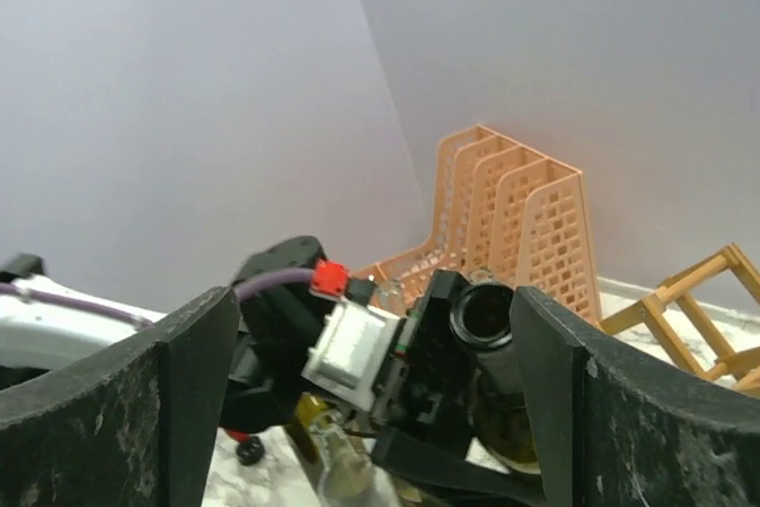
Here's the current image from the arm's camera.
How far must the jaws travel forward to reach the level of the bottle @ (349,497)?
Options: 0.06 m | 0.02 m | 0.01 m | 0.03 m
0.06 m
Sideways adjustment for the bottle @ (349,497)?
Options: 0.04 m left | 0.04 m right
0.04 m left
